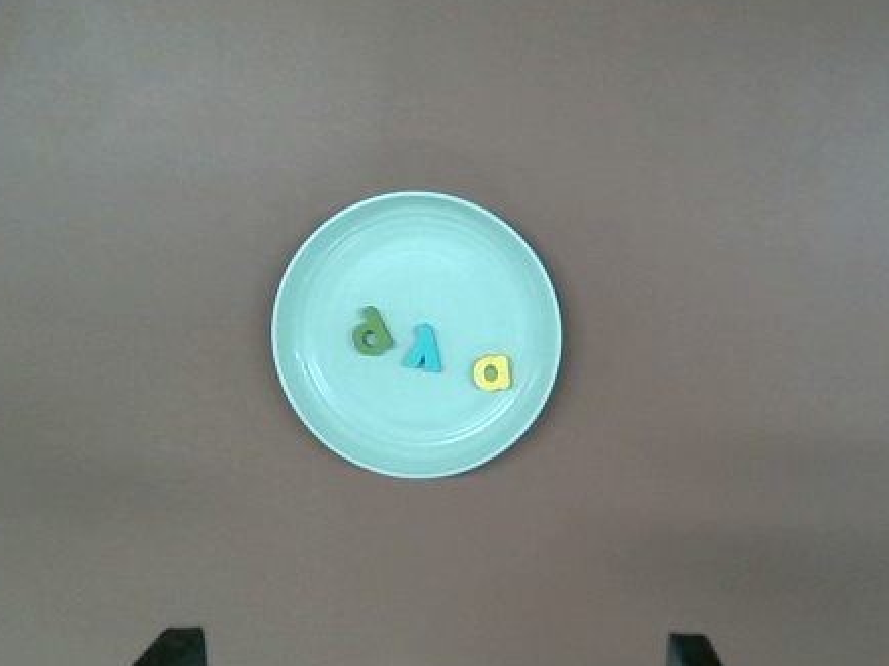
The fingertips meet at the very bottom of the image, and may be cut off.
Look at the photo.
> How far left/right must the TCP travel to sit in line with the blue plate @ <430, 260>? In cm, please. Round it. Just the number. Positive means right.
-3
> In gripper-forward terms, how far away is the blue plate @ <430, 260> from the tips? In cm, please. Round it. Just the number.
40
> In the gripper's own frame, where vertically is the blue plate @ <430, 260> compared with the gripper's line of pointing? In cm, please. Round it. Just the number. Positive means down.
-9
